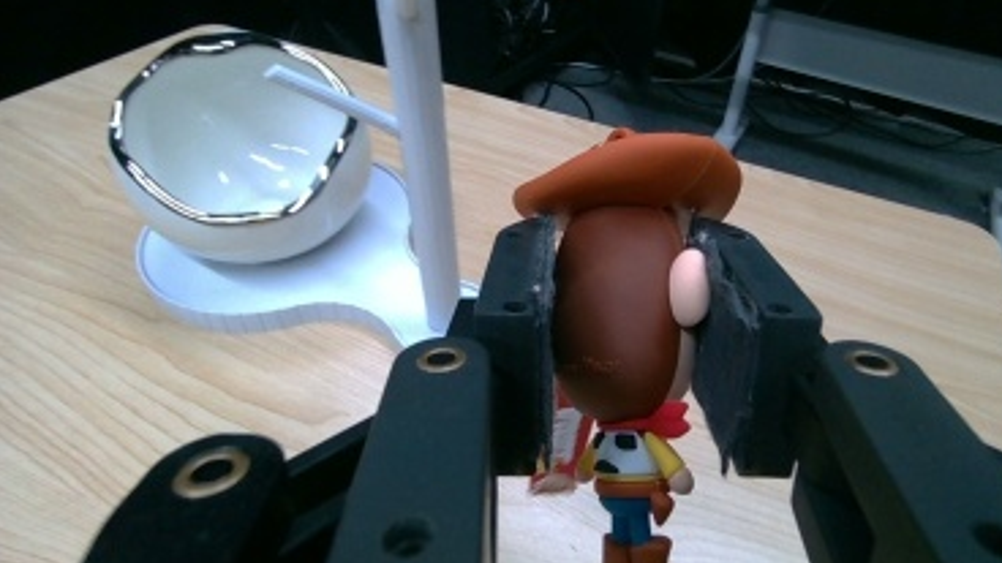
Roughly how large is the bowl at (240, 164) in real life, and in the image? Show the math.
Actual size ≈ 12.7 cm
Edges: (239, 33), (239, 262)
Size in the image = 262 − 33 = 229 px
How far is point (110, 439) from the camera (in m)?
0.28
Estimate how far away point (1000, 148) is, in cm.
179.5
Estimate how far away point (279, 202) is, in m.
0.39
